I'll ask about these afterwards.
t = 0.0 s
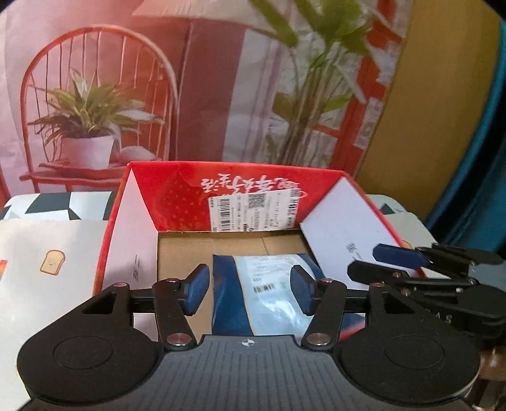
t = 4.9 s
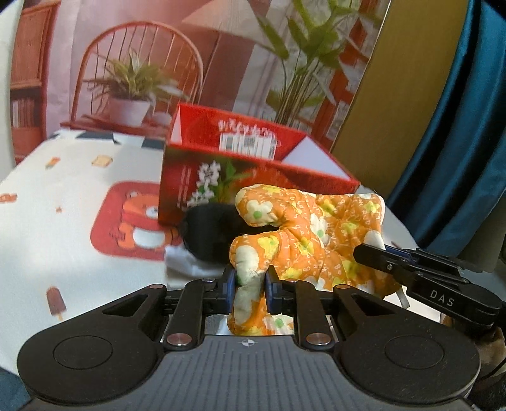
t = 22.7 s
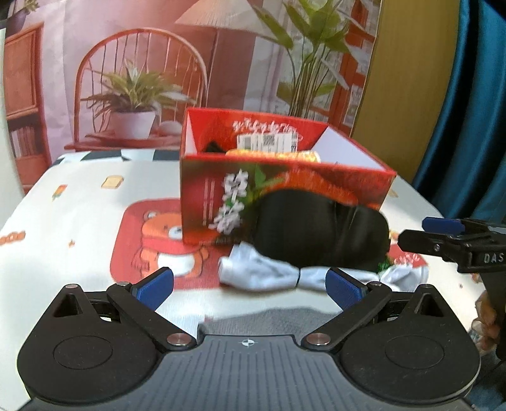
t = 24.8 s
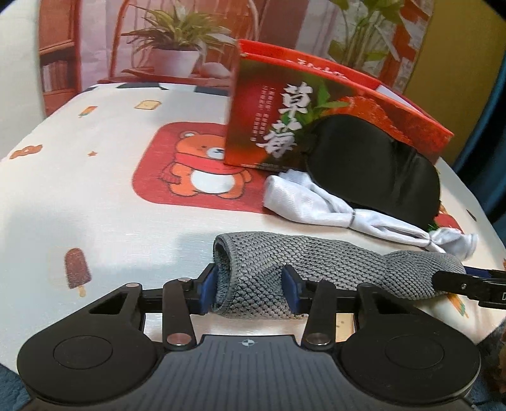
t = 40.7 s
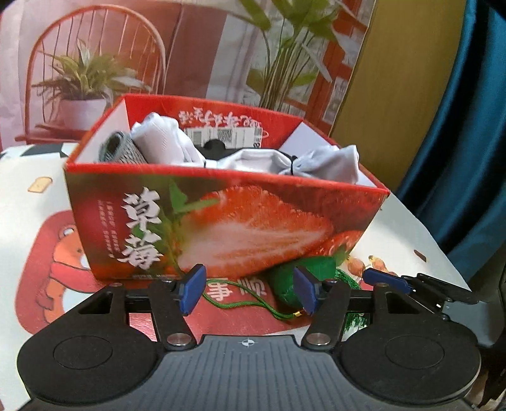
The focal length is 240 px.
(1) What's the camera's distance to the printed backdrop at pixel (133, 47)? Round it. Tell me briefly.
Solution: Approximately 16 inches.
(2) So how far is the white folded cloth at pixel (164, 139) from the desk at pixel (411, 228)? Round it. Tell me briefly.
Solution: About 21 inches apart.
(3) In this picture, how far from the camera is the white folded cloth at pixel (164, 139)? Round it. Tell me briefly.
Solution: 7 inches or so.
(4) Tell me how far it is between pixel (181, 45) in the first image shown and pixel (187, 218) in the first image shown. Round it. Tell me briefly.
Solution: Approximately 13 inches.
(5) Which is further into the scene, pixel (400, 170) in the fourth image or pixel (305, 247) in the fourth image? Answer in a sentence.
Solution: I'd go with pixel (400, 170) in the fourth image.
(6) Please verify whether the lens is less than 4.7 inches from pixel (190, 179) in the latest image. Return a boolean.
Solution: false
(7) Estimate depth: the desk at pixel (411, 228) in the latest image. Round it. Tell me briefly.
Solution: About 18 inches from the camera.
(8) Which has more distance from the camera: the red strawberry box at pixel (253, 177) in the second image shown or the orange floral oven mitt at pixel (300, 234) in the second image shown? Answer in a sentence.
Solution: That would be the red strawberry box.
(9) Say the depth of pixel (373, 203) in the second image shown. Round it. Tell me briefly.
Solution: Roughly 8 inches.
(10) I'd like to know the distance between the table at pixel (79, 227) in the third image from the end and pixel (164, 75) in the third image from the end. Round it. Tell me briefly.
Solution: About 19 inches apart.
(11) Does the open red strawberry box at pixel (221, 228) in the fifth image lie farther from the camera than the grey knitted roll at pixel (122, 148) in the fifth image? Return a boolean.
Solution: true
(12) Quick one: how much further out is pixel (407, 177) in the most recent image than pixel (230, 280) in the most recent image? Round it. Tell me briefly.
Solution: Just about 15 inches.
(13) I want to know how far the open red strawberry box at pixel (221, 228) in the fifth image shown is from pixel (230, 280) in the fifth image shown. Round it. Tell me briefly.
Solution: Around 3 inches, point to point.
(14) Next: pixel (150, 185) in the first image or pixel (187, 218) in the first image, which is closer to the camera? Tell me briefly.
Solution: Looks like pixel (150, 185) in the first image.
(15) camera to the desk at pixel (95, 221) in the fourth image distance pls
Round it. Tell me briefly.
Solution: About 7 inches.
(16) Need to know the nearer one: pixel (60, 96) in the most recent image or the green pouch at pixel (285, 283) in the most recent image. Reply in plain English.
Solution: The green pouch at pixel (285, 283) in the most recent image, by the look of it.
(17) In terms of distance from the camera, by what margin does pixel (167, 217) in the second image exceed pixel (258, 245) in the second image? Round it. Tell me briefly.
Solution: Just about 8 inches.
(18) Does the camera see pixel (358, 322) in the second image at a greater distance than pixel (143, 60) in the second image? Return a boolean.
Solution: false
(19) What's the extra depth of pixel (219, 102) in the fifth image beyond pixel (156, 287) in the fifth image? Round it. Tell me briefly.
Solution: Around 10 inches, I think.
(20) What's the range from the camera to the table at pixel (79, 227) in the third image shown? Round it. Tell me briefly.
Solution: About 12 inches from the camera.
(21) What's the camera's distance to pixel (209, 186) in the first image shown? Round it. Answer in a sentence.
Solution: The depth is 12 inches.
